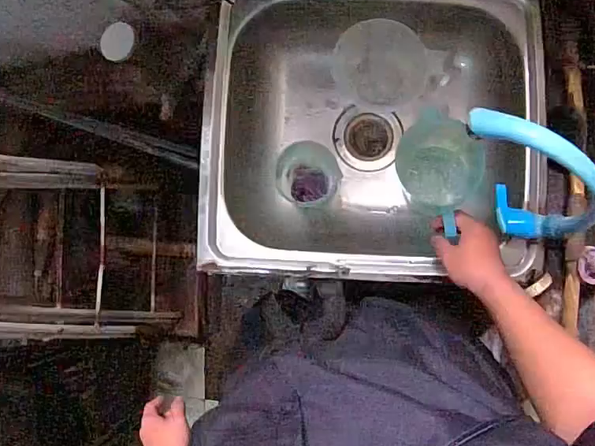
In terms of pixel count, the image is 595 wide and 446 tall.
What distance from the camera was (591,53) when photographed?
0.583m

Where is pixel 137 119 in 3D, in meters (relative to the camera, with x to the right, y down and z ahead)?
(-0.423, -0.273, 1.213)

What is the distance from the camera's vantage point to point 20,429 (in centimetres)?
82.5

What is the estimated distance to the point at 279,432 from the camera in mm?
285

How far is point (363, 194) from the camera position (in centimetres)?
77.3

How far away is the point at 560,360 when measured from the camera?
398 mm

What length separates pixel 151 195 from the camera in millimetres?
1278

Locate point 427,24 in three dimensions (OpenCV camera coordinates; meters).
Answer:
(0.199, -0.308, 0.689)

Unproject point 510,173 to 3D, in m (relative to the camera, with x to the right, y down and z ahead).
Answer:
(0.296, -0.069, 0.628)

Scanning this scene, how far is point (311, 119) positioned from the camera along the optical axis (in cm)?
77.9

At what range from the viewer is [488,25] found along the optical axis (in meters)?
0.656

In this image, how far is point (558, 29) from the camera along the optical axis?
598 millimetres

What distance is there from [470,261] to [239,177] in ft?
1.381
